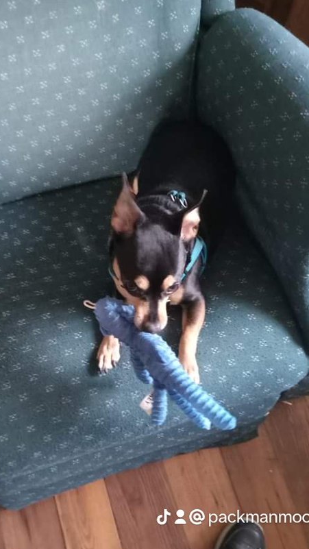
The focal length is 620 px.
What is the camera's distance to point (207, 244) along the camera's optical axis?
58.4 inches

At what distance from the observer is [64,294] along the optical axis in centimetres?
140

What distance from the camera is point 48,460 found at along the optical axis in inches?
50.2

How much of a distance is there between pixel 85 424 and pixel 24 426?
0.13 metres

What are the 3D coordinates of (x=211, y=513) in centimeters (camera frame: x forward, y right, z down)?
(162, 15, 63)

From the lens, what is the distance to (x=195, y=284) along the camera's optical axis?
1385mm

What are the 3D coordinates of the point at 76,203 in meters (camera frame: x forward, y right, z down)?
(1.62, -0.20, -0.19)

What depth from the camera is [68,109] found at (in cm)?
152

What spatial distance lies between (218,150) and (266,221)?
9.1 inches

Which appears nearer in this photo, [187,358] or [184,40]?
[187,358]

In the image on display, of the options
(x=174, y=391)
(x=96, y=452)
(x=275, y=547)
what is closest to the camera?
(x=174, y=391)

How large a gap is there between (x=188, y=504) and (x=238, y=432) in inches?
9.3

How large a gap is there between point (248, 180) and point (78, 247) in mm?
437

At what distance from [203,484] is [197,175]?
0.82 meters

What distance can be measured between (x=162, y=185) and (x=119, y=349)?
1.44ft

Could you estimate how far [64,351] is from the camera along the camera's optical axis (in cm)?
131

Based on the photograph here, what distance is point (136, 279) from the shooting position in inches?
50.4

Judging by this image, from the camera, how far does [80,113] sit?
60.5 inches

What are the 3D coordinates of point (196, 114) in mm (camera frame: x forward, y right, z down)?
(1694, 112, -432)

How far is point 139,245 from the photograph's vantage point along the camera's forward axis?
1.27m

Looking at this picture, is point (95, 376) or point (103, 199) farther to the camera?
point (103, 199)

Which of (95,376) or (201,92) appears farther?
(201,92)

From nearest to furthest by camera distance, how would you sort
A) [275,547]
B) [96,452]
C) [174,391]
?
1. [174,391]
2. [96,452]
3. [275,547]
